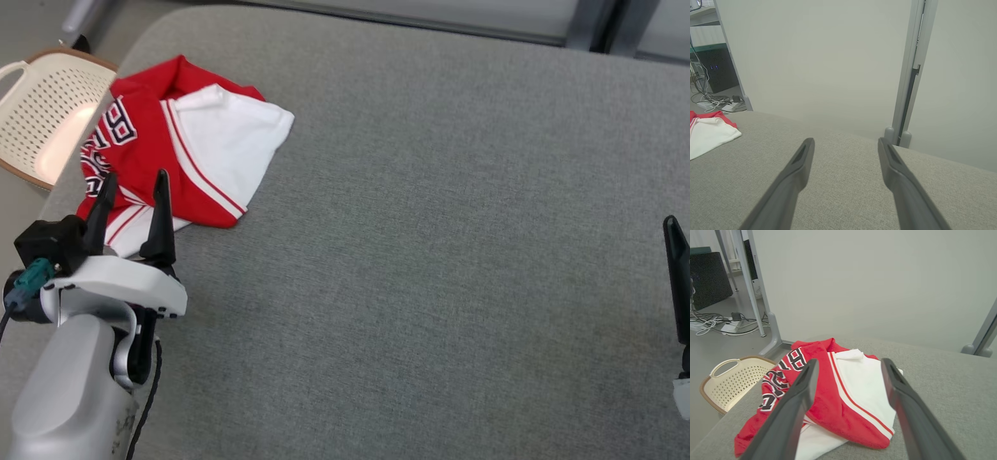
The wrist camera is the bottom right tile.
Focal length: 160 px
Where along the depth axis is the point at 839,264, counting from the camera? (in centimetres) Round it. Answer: Somewhere near 65 centimetres.
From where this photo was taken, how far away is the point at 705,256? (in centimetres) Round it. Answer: About 152 centimetres.
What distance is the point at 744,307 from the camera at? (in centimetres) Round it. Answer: Around 173 centimetres.
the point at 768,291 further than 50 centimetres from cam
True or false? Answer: True
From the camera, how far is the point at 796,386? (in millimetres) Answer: Approximately 80 millimetres.
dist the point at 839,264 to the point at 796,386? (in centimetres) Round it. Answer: Estimated: 66 centimetres.
